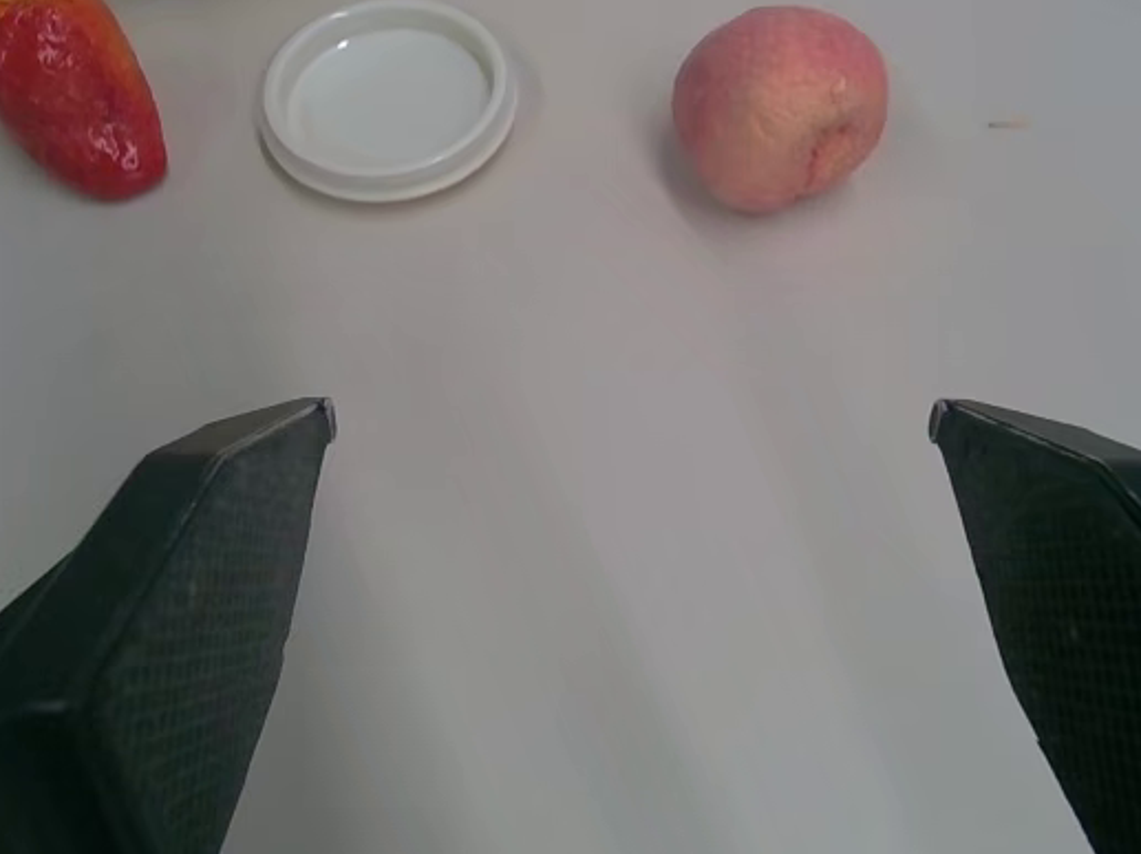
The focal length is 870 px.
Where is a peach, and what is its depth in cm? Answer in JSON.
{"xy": [780, 93], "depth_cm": 23.7}
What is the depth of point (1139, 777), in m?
0.066
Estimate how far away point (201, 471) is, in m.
0.071
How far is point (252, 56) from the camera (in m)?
0.305
